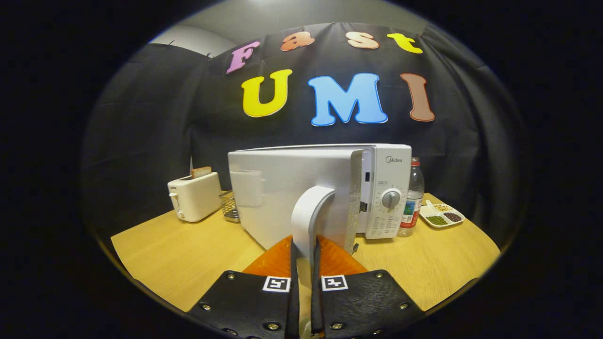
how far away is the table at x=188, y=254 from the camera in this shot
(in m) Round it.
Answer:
about 0.25 metres
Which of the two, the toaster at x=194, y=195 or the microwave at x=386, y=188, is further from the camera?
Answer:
the toaster
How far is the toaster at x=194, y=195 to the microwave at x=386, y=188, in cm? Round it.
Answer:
about 54 centimetres
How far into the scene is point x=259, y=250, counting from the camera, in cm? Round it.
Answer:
about 30 centimetres
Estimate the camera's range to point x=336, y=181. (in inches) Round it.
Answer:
about 5 inches
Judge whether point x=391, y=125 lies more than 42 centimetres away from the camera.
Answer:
yes
